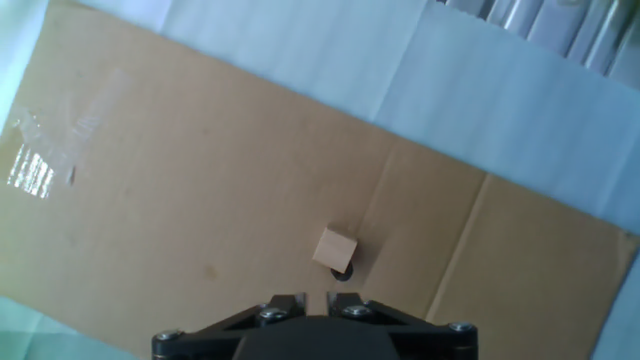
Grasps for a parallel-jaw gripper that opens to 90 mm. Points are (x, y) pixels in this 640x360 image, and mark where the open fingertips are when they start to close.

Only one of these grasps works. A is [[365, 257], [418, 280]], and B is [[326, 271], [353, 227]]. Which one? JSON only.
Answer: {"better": "B", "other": "misses"}

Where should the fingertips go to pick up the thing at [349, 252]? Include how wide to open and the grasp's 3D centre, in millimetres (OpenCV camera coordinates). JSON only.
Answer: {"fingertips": [[309, 235], [361, 258]], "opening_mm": 51, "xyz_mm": [11, 64, 406]}

